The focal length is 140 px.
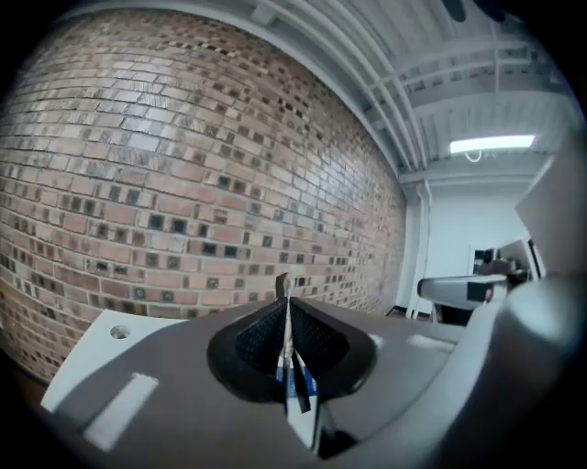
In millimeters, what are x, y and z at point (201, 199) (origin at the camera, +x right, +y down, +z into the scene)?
(-291, -110, 419)

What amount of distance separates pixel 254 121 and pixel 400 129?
6.176 feet

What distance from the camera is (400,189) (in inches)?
79.60

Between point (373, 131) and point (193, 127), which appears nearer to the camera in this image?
point (193, 127)

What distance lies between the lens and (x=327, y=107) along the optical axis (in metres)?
0.802

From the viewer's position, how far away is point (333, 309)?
0.264 ft

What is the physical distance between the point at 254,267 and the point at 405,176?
108.03 inches

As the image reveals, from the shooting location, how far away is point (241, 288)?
511 mm

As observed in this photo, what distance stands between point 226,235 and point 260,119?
532 mm

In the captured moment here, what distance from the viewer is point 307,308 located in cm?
8.4

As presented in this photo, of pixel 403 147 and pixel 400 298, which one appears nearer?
pixel 403 147

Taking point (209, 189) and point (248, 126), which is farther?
point (248, 126)

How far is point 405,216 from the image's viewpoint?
2.322m

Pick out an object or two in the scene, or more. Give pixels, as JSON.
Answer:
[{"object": "thin flat packet", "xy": [295, 388]}]

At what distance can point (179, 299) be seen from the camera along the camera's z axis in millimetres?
377

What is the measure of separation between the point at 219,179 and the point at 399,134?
217.4cm

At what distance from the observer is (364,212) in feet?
3.562

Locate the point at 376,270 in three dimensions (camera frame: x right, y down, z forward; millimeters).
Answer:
(966, 427, 1335)
